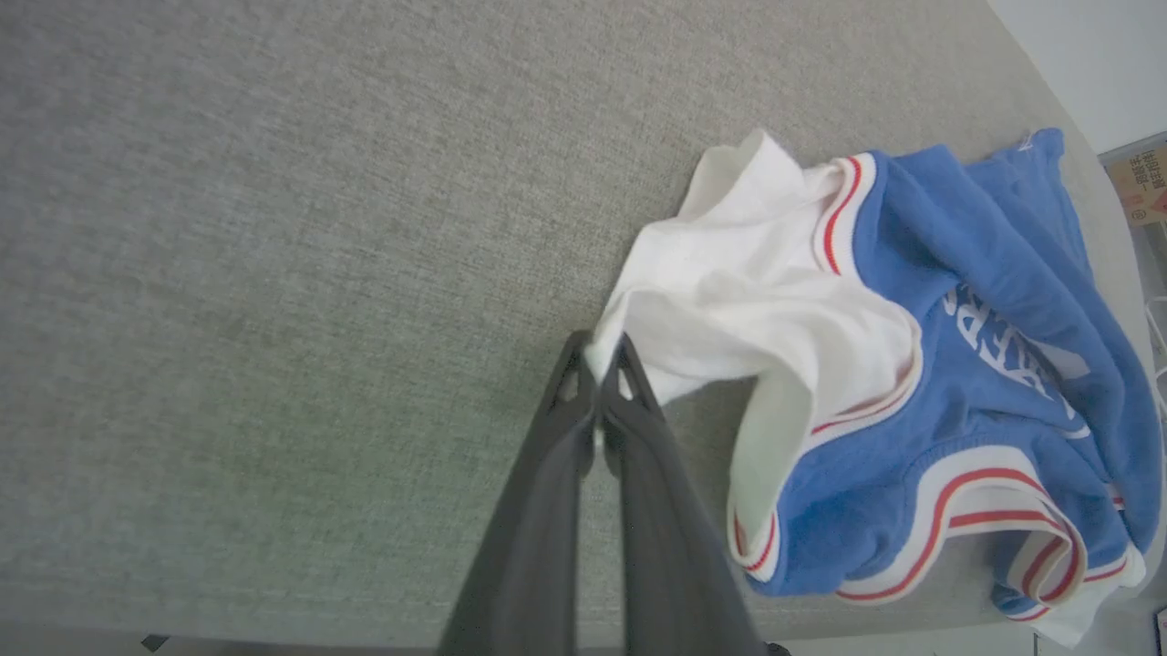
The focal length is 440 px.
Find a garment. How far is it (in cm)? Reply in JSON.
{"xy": [995, 438], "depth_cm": 18.5}
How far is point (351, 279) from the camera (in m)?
0.10
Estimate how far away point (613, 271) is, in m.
0.13
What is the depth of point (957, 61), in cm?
23.3
